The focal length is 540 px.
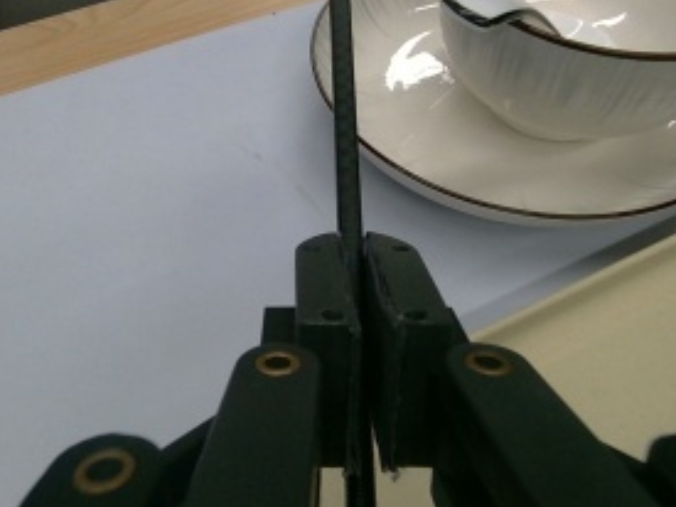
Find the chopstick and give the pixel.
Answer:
[342, 102]

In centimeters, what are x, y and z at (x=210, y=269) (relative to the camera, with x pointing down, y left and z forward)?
(0.6, 5.0, 20.4)

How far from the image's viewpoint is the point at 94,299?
0.195m

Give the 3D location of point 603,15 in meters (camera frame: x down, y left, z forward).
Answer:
(-0.102, -0.114, 0.237)

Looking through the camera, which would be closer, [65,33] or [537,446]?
[537,446]

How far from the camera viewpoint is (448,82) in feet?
0.834

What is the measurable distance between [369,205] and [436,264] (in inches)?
1.47

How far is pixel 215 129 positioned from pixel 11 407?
14.2 cm

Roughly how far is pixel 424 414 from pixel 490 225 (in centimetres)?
15.4

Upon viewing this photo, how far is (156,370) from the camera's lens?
0.594 ft

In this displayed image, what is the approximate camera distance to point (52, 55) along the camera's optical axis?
307 mm

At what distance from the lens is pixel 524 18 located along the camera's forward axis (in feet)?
0.560

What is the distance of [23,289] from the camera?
19.6 centimetres

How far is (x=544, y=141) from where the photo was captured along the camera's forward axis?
0.771 ft

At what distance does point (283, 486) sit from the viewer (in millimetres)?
50

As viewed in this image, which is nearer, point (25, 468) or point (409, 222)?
point (25, 468)

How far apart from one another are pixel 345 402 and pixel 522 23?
0.478 feet

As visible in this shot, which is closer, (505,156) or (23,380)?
(23,380)
